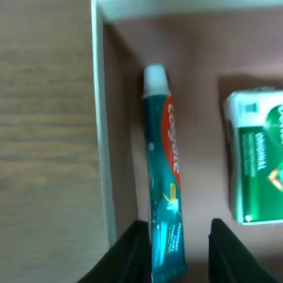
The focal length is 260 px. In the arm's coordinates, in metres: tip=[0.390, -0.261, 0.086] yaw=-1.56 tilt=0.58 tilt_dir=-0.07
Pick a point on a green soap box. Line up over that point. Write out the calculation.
Green soap box: pixel (277, 153)
Going straight down, the gripper lands at: (164, 208)
Error right in the image ≈ 0.069 m
Error up in the image ≈ 0.035 m
Image right, in the arm's axes = (cos(yaw), sin(yaw)) = (cos(-1.56), sin(-1.56)) = (0.011, -1.000)
Image up, in the arm's axes = (-sin(yaw), cos(yaw)) = (1.000, 0.011)
Move = error right · image right + error up · image up = 0.069 · (0.011, -1.000) + 0.035 · (1.000, 0.011) = (0.036, -0.069) m
Target = tip + move = (0.390, -0.261) + (0.036, -0.069) = (0.426, -0.330) m
Length of the move = √(0.036² + (-0.069)²) = 0.078 m
Already lined up (within 0.02 m)? 0.078 ≥ 0.02, so no
